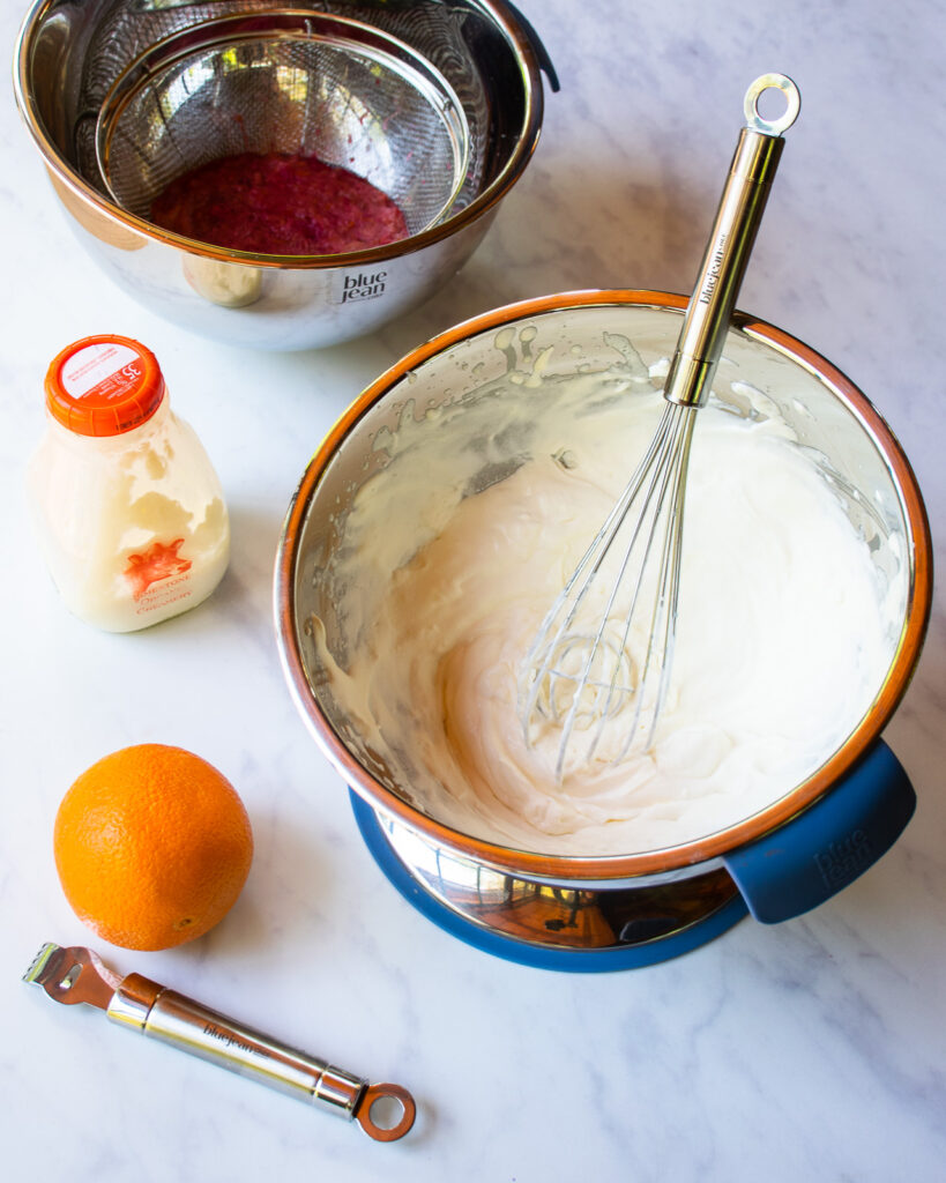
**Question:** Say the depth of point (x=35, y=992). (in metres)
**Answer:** 0.65

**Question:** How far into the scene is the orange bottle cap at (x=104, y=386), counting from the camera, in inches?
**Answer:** 24

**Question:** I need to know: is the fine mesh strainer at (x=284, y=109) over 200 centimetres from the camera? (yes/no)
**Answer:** No

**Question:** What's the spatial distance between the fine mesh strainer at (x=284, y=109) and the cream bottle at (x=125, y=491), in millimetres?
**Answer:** 235

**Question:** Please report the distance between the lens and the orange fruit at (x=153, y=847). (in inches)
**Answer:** 24

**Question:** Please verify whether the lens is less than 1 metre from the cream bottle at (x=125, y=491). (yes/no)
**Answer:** Yes

